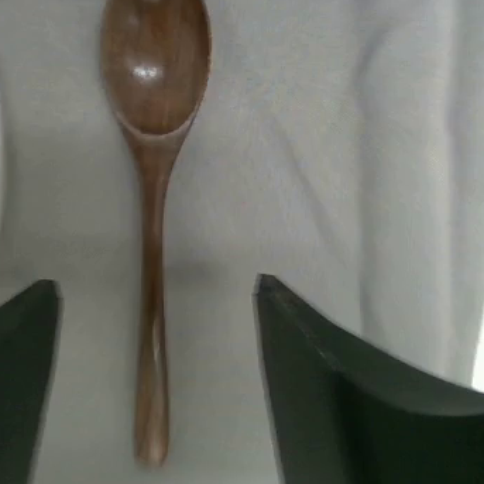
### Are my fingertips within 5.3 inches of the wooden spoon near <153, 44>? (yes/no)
yes

